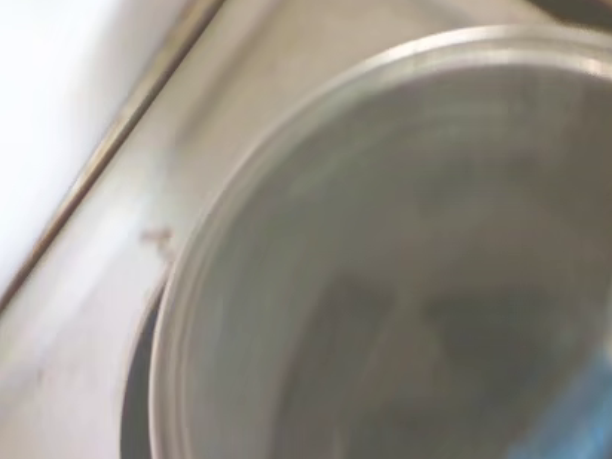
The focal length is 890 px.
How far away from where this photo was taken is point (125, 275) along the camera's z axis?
0.275m

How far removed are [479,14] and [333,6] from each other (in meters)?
0.044

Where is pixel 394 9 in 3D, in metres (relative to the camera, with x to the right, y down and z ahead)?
(0.027, -0.067, 0.268)

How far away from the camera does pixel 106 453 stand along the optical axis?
27.4 centimetres

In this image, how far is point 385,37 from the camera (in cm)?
26.9

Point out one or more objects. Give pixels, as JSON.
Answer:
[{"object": "lid", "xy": [333, 305]}]

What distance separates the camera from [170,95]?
0.271m

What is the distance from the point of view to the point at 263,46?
27.2cm

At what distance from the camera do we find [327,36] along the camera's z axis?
270 mm

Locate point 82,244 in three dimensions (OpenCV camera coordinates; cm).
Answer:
(-6.8, 0.4, 27.3)

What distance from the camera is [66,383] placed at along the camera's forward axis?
27.5 centimetres

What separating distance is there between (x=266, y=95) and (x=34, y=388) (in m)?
0.114

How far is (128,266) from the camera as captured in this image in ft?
0.902

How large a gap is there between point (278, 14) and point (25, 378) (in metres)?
0.135
